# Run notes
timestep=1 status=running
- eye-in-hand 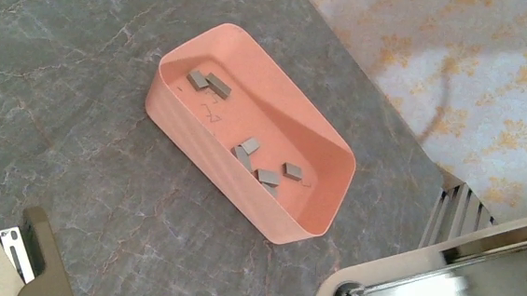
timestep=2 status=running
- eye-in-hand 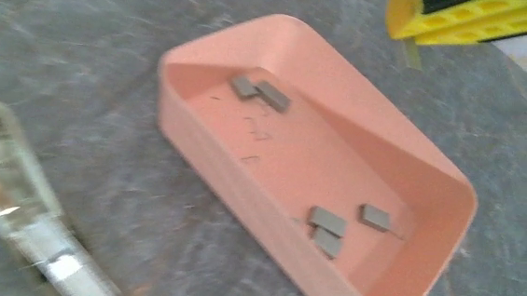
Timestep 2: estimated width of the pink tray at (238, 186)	0.185 metres
